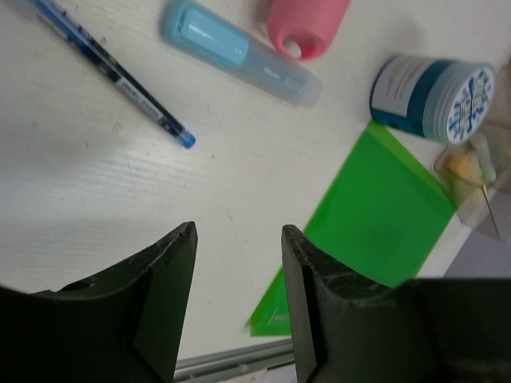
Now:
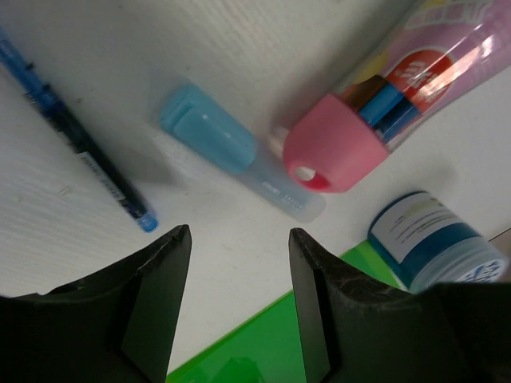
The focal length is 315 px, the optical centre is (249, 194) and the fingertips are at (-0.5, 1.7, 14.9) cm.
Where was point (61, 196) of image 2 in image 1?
[114, 134]
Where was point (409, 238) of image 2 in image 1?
[404, 90]
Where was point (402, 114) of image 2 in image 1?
out of view
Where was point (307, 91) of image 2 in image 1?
out of view
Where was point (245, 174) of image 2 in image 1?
[247, 67]
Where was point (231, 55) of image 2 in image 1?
out of view
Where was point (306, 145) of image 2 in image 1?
[285, 7]
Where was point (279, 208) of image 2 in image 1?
[286, 100]
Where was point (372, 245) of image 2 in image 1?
[378, 121]
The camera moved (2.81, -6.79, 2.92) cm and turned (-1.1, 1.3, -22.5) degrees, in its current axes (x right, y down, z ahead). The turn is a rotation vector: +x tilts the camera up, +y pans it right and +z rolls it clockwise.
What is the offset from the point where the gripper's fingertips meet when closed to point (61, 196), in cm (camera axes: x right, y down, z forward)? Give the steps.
Same point in image 1: (114, 134)
Lens distortion: small
Corrected for the turn = (114, 134) rotated by (1.1, -1.3, 22.5) degrees = (140, 78)
Disparity in y = 78 − 196 = -118 px
Pixels from centre = 78 − 194 = -116 px
Depth = (focal length × move down − pixels from centre × move ahead) ÷ disparity = (315 × (-6.79) − (-116) × 2.92) ÷ (-118) = (-2138.85 − (-338.72)) ÷ (-118) = -1800.13 ÷ (-118) = 15.3 cm
Right of the camera ≈ -9.3 cm
Down from the camera ≈ 0.1 cm
From the fingertips = (right, down, depth) − fingertips = (-9.3, 0.1, 15.3) − (-0.5, 1.7, 14.9) = (-8.8, -1.6, 0.4) cm
Would the fingertips close on that exact spot? no
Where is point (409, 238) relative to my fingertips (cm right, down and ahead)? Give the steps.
Same point in image 1: (404, 90)
Lens distortion: small
Corrected for the turn = (404, 90) rotated by (1.1, -1.3, 22.5) degrees = (425, 150)
Disparity in y = 150 − 238 = -88 px
Pixels from centre = 150 − 194 = -44 px
Depth = (focal length × move down − pixels from centre × move ahead) ÷ disparity = (315 × (-6.79) − (-44) × 2.92) ÷ (-88) = (-2138.85 − (-128.48)) ÷ (-88) = -2010.37 ÷ (-88) = 22.8 cm
Right of the camera = (x − centre x) × depth ÷ focal length = (409 − 249) × 22.8 ÷ 315 = 11.6 cm
Down from the camera = (y − centre y) × depth ÷ focal length = (238 − 194) × 22.8 ÷ 315 = 3.2 cm
From the fingertips = (right, down, depth) − fingertips = (11.6, 3.2, 22.8) − (-0.5, 1.7, 14.9) = (12.1, 1.5, 7.9) cm
Would the fingertips close on that exact spot? no
